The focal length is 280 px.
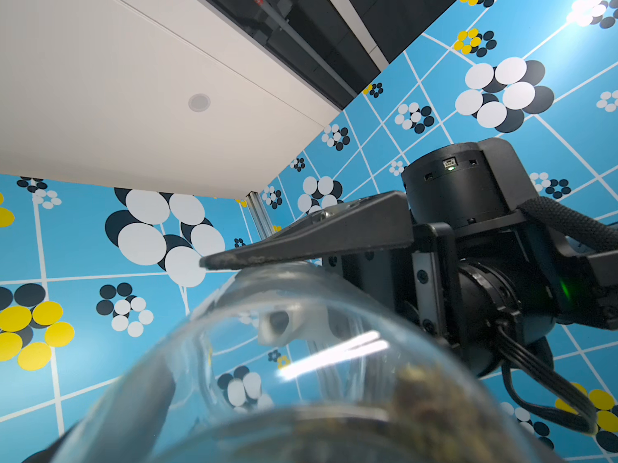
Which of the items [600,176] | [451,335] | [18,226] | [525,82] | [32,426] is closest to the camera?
[451,335]

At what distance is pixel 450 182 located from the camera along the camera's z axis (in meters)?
0.177

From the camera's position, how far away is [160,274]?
527 millimetres

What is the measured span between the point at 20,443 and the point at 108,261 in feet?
0.787

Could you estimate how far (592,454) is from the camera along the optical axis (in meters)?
0.499

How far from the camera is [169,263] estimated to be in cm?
55.2

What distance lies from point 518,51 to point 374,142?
292mm

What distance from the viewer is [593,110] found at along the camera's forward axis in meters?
0.484

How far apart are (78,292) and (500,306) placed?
52.5 centimetres

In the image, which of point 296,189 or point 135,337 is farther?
point 296,189

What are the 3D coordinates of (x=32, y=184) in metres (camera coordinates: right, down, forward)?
(-0.457, -0.073, 0.424)

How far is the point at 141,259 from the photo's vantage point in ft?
1.672

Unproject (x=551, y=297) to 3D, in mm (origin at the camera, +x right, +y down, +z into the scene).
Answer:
(133, 34, 165)

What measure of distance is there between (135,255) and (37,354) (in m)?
0.197

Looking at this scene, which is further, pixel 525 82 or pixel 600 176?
pixel 525 82

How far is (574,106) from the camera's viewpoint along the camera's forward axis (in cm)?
49.4

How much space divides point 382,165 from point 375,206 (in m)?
0.587

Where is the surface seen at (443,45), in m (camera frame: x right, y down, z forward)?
(0.278, -0.366, 0.586)

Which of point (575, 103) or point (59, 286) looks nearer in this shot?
point (59, 286)

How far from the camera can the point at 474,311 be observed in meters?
0.140

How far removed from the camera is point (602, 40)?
46.7 centimetres

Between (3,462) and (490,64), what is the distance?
35.40 inches

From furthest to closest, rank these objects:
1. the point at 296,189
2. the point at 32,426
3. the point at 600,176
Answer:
the point at 296,189 > the point at 600,176 > the point at 32,426
